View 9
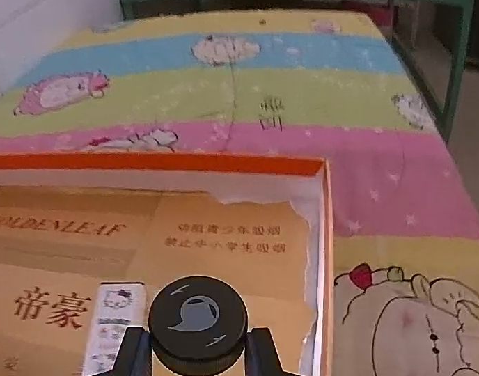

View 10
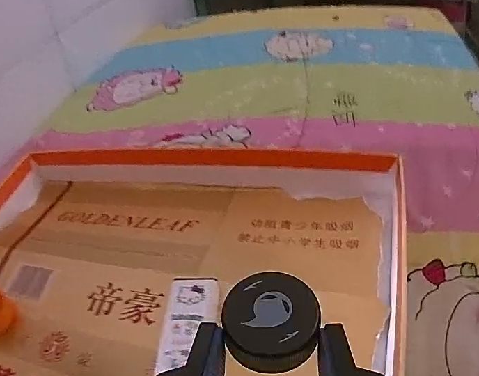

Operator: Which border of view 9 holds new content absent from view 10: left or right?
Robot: right
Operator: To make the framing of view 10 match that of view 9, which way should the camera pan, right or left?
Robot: right
